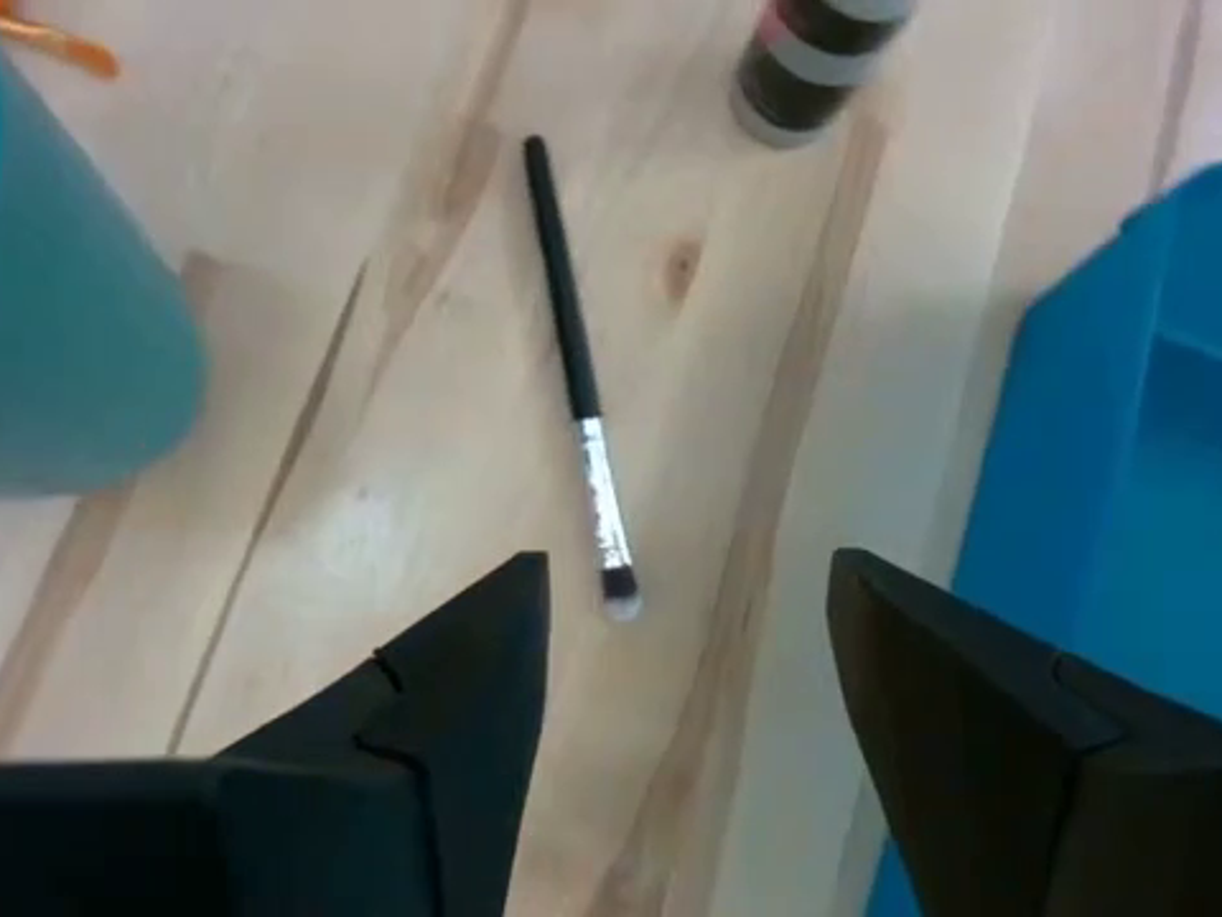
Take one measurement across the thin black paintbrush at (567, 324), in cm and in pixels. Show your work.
True size ~ 13.6 cm
Edges: (529, 138), (627, 617)
Size in pixels = sqrt((627 - 529)**2 + (617 - 138)**2) = 489 px
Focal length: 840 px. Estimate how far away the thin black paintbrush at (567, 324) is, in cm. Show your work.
Distance = focal length * true size / size in pixels = 840 * 13.6 / 489 = 23.4 cm
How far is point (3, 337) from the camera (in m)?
0.11
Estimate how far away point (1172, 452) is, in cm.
25.5
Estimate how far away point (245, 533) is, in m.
0.21
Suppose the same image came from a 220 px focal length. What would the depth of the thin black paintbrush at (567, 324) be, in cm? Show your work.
Distance = focal length * true size / size in pixels = 220 * 13.6 / 489 = 6.1 cm
